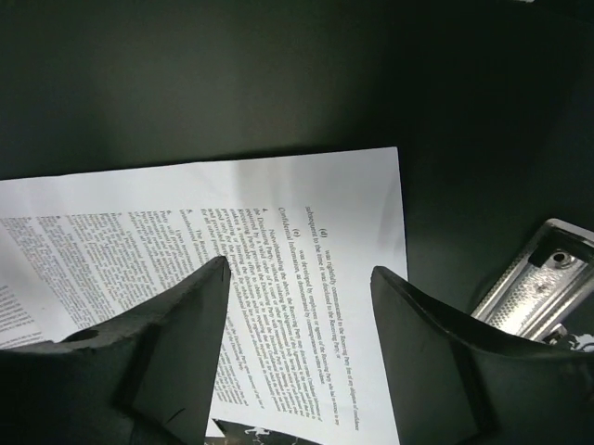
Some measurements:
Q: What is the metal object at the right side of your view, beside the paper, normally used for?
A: Holding papers in place
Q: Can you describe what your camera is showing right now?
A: Two dark gripper fingers reach over printed white pages on a dark surface, with a shiny silver metal clip to the right.
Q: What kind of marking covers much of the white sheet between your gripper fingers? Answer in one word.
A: Text
Q: Is the silver clip @ x=536, y=295 within a radius of 4.5 centimetres around the gripper fingertips? (yes/no)
A: no
